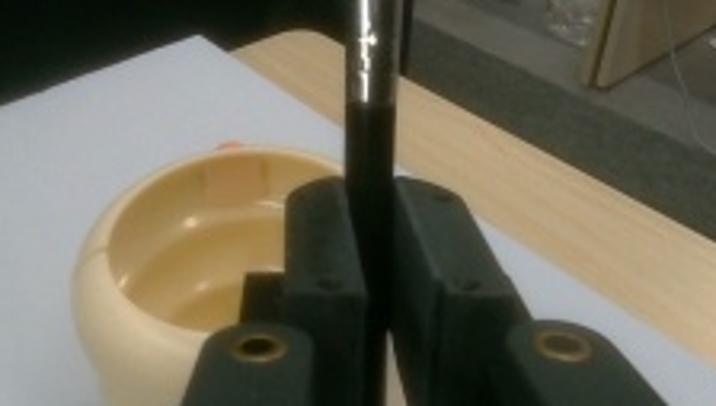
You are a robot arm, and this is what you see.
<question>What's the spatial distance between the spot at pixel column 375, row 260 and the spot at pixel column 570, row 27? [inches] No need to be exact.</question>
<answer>Just about 84in.</answer>
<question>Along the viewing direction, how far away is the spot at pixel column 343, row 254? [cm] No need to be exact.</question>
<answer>It's 8cm away.</answer>
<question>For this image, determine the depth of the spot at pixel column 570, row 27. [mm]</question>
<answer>Roughly 2073mm from the viewpoint.</answer>
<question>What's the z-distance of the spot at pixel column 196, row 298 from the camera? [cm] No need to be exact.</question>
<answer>About 25cm.</answer>
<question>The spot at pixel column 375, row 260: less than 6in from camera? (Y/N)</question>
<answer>Y.</answer>
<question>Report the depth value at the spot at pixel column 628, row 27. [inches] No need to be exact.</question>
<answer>69in or so.</answer>
